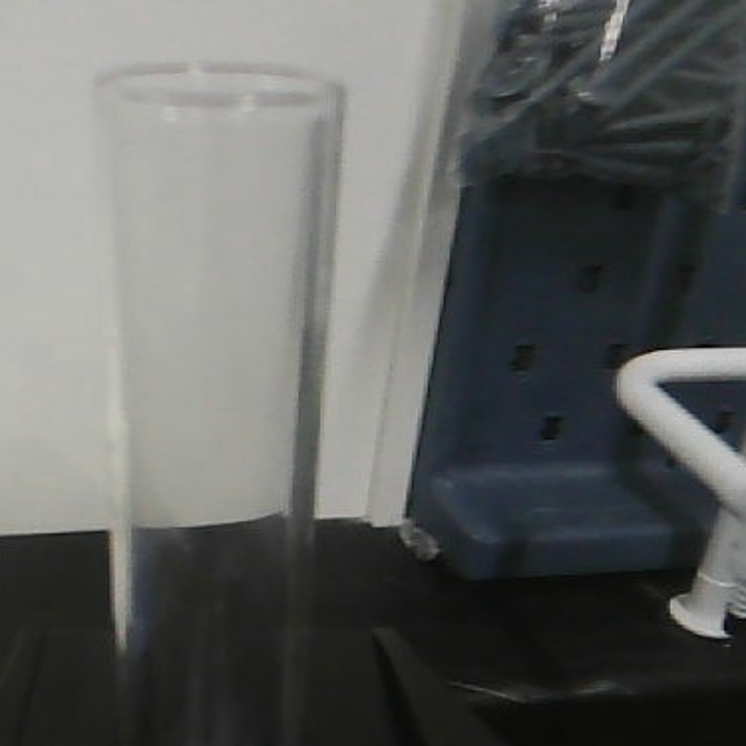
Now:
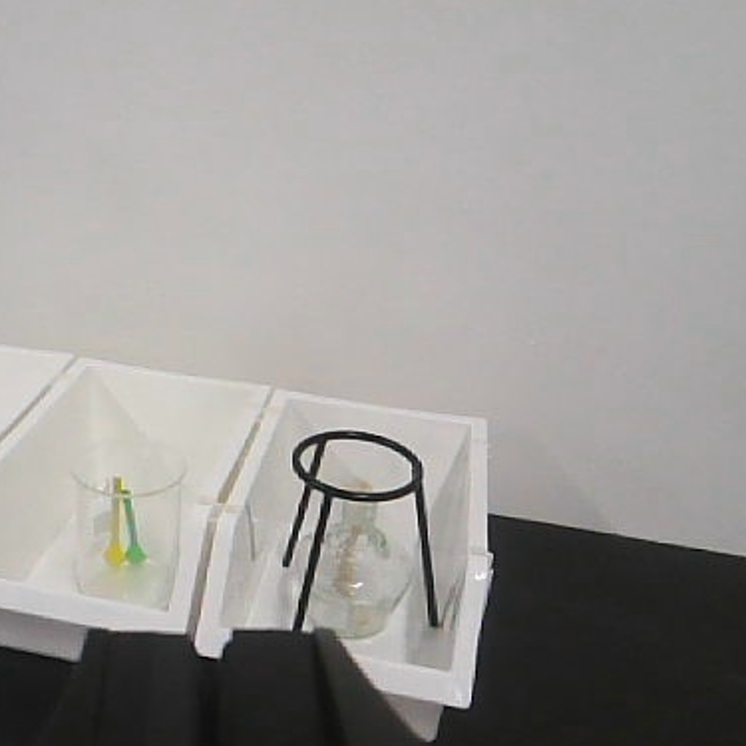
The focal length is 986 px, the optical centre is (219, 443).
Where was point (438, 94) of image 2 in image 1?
out of view
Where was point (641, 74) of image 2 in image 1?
[51, 30]
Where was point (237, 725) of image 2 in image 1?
on the gripper
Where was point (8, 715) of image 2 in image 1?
out of view
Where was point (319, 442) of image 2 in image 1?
out of view
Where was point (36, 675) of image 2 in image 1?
out of view
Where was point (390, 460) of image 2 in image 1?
out of view
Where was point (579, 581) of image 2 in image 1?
hidden
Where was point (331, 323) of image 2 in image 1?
out of view
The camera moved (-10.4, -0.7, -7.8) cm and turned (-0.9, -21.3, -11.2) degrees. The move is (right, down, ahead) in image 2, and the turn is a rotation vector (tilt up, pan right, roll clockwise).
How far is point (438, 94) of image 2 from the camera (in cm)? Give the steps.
Match in image 1: out of view, so can't triangulate
Depth ≈ 67.3 cm
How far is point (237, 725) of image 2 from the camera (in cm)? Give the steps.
Match in image 1: it moves with the camera, so can't triangulate
Depth ≈ 9.7 cm
